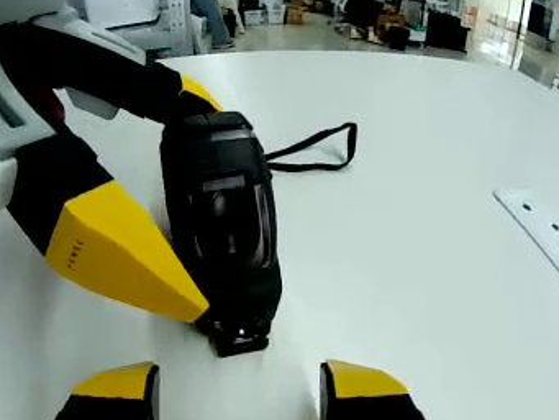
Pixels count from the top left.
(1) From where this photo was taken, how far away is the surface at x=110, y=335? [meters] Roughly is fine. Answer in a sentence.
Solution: The range from the camera to the surface at x=110, y=335 is 0.15 m.
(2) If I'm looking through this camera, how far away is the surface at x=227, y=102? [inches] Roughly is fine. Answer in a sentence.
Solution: Relative to the camera, the surface at x=227, y=102 sits at a depth of 15 in.
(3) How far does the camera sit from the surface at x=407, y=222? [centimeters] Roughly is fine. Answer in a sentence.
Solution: The surface at x=407, y=222 appears at a camera distance of 23 cm.
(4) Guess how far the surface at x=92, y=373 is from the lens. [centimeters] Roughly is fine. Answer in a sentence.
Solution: The surface at x=92, y=373 appears at a camera distance of 13 cm.
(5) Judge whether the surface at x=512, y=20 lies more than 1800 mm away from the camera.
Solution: yes
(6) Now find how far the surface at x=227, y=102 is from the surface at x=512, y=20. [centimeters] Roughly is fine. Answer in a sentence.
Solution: Between the surface at x=512, y=20 and the surface at x=227, y=102, the distance is 629 cm.
